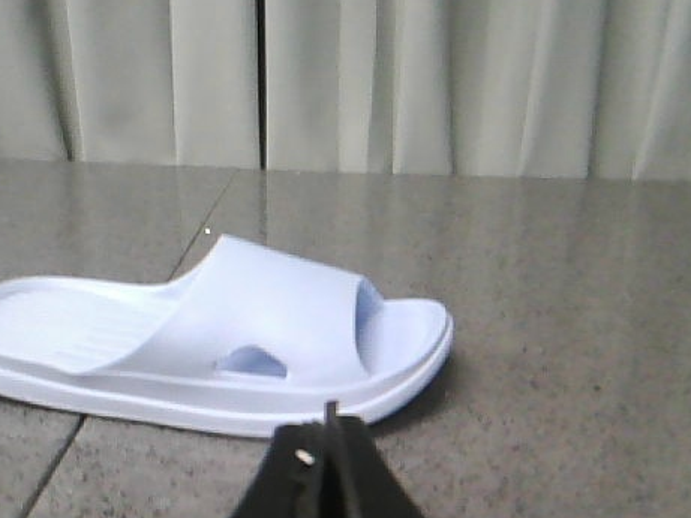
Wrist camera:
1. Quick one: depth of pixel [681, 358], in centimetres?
About 39.9 cm
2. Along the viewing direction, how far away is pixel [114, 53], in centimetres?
About 72.0 cm
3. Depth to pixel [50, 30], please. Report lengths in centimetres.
About 71.5 cm
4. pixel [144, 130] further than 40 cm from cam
Yes
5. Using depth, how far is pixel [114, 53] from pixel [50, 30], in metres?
About 0.065 m
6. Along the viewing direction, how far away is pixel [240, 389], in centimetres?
About 31.0 cm
